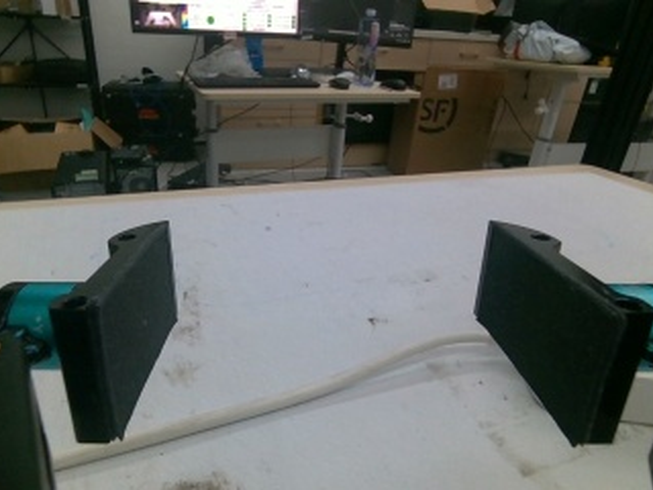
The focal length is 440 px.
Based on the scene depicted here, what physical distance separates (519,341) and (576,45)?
2.49 metres

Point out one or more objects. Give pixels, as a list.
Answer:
- cord (284, 401)

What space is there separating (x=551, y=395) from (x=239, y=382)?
6.95 inches

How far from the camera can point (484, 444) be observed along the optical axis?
0.21 m

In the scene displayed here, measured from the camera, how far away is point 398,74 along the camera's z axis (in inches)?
107.08

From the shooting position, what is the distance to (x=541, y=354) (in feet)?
0.29

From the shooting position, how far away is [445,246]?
407 mm

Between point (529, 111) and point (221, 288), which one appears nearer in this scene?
point (221, 288)

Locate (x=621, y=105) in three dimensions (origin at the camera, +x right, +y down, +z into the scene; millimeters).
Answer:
(849, -406, 1355)

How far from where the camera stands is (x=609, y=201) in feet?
1.84

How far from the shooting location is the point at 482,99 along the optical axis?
273.1cm

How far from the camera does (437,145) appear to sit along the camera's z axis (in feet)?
9.06

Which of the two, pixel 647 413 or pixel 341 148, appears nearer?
pixel 647 413

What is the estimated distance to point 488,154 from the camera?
296.9cm

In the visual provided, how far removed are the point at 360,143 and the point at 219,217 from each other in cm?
254.8

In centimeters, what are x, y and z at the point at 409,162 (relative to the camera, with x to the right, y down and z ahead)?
(49.3, -50.3, 275.0)

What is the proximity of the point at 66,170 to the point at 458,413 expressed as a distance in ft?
5.24
